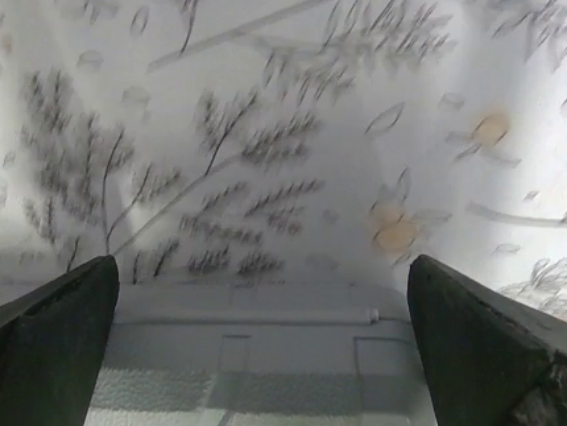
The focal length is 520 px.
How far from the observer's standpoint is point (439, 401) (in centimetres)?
12.3

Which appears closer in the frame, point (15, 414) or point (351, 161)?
point (15, 414)

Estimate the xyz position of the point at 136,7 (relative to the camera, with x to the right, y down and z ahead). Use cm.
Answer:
(-3.7, -5.2, 12.9)

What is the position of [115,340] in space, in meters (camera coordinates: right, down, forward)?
(-0.046, 0.035, 0.139)

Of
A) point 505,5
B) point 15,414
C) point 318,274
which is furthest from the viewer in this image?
point 318,274

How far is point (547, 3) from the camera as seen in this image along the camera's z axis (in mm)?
127

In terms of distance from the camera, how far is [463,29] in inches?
5.14

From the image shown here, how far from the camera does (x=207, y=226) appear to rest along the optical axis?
0.16m

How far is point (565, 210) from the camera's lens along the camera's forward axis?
15.7 cm

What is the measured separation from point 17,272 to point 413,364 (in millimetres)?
132

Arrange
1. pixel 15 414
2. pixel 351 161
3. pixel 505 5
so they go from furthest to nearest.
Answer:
pixel 351 161
pixel 505 5
pixel 15 414

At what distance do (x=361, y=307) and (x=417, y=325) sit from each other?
21mm

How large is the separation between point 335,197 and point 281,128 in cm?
2.7

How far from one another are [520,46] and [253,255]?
0.10 meters

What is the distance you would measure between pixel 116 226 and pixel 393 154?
8.8 centimetres

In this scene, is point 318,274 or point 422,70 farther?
point 318,274

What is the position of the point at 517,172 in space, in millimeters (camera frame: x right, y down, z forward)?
(67, -12, 151)

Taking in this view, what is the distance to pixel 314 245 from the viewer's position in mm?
165

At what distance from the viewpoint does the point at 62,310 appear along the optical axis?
10.8cm

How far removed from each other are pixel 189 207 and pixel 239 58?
49 mm

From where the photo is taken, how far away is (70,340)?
11.2 centimetres

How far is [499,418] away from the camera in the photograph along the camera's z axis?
0.305 feet

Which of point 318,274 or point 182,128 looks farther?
point 318,274
